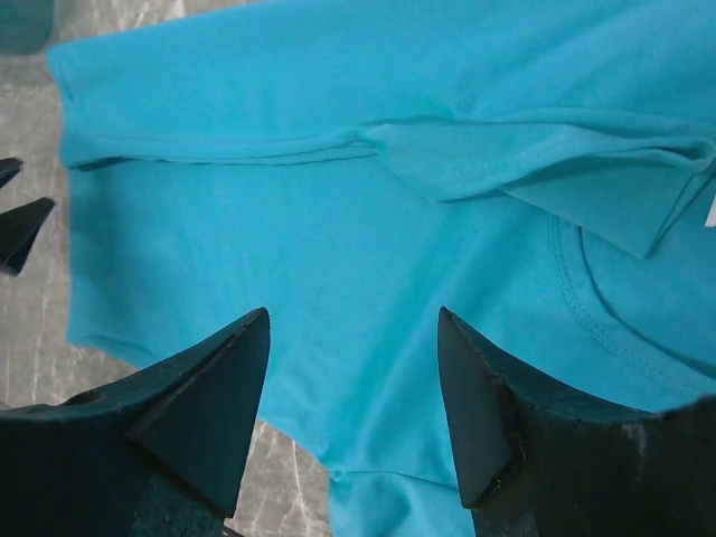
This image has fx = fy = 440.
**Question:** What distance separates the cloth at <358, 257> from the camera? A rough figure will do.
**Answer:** Around 29 cm

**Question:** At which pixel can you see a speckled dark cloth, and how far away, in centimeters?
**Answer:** Not visible

